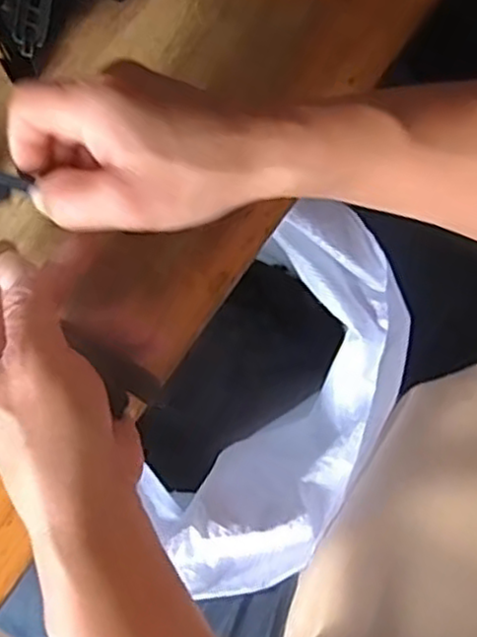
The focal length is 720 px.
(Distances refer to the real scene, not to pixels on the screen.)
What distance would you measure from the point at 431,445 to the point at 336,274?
5.90 inches

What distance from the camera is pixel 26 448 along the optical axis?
289 mm

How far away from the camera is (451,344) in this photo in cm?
58.9

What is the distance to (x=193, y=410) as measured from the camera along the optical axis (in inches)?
27.41

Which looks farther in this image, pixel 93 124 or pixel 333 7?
pixel 333 7

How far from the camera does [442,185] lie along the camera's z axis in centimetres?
33.9

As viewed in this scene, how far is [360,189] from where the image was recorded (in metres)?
0.332

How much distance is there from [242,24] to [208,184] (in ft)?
0.554

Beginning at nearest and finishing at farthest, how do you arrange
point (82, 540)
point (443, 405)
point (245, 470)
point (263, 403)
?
point (82, 540), point (443, 405), point (245, 470), point (263, 403)

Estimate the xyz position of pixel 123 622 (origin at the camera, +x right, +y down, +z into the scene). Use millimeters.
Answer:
(-47, 122, 297)

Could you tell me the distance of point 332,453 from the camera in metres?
0.506

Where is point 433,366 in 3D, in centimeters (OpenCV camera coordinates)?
(15.4, 3.7, 59.1)

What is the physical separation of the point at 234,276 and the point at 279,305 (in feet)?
1.017

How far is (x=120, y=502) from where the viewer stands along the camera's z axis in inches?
12.13

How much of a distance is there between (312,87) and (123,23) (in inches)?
4.71

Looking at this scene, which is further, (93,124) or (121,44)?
(121,44)

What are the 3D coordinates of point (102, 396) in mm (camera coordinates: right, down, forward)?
(-59, 34, 312)

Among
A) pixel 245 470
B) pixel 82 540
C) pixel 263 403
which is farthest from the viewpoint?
pixel 263 403

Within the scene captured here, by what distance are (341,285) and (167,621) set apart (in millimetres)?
258

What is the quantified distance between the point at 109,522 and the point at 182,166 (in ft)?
0.496

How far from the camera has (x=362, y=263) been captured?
495 mm

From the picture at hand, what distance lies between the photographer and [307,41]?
428 mm

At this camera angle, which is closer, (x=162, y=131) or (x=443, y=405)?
(x=162, y=131)
